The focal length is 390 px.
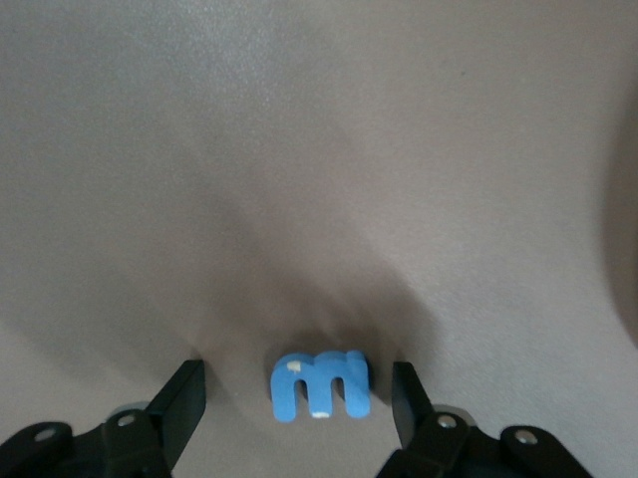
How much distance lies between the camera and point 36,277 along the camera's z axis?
0.468 ft

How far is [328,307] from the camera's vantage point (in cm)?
14.5

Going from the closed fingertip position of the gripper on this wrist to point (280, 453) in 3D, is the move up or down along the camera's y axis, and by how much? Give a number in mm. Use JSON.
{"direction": "down", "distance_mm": 22}

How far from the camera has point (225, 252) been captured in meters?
0.141

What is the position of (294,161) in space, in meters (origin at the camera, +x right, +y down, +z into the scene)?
(-0.010, -0.029, 0.137)

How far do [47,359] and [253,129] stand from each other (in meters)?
0.118

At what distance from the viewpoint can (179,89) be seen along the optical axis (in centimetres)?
13.3

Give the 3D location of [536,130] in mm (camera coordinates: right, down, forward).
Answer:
(76, -40, 136)

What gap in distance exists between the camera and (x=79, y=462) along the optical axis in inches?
3.93

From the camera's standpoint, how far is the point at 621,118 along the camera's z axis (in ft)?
0.442

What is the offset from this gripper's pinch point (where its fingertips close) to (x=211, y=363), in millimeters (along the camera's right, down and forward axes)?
(-32, -16, -17)

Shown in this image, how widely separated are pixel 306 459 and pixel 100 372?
0.287 feet

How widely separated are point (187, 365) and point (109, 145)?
0.085 metres

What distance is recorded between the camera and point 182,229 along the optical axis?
14.0 cm

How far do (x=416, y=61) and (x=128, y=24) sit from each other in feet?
0.325

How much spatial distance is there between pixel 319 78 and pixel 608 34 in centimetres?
10.0

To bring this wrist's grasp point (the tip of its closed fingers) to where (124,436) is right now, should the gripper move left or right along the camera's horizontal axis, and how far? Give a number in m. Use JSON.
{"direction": "left", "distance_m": 0.042}

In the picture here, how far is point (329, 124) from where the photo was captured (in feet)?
0.443

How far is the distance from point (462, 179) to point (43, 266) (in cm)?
15.7

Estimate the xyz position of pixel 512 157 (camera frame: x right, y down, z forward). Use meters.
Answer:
(0.068, -0.030, 0.137)

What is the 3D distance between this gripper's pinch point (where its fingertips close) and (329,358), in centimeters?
3.2

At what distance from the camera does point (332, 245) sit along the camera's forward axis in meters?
0.141
